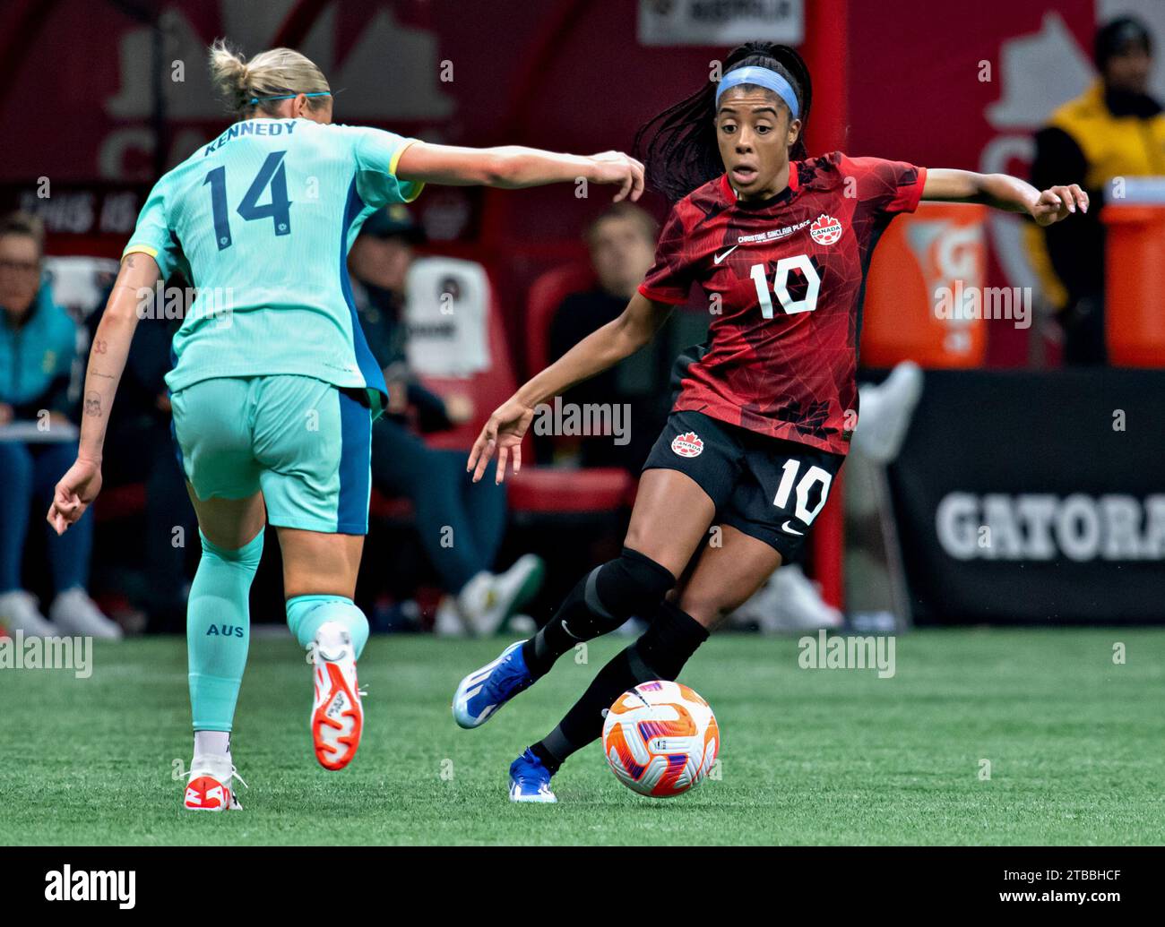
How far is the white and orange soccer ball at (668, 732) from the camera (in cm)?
517.2
